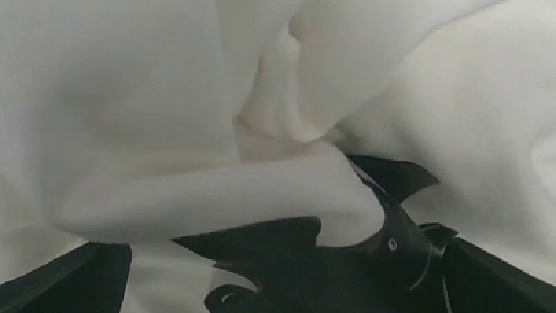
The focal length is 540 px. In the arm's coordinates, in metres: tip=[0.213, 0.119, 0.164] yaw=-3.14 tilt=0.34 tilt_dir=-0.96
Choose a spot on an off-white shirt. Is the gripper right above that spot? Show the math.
Off-white shirt: at (135, 26)
Going straight down, the gripper lands at: (282, 247)
Error right in the image ≈ -0.025 m
Error up in the image ≈ 0.065 m
Image right, in the arm's axes = (cos(yaw), sin(yaw)) = (cos(-3.14), sin(-3.14)) = (-1.000, -0.002)
Image up, in the arm's axes = (-sin(yaw), cos(yaw)) = (0.002, -1.000)
Move = error right × image right + error up × image up = -0.025 × (-1.000, -0.002) + 0.065 × (0.002, -1.000) = (0.025, -0.065) m
Target = tip + move = (0.213, 0.119) + (0.025, -0.065) = (0.238, 0.054) m
Length of the move = √(0.025² + (-0.065)²) = 0.070 m
Lined up (within 0.02 m)? 0.070 ≥ 0.02, so no
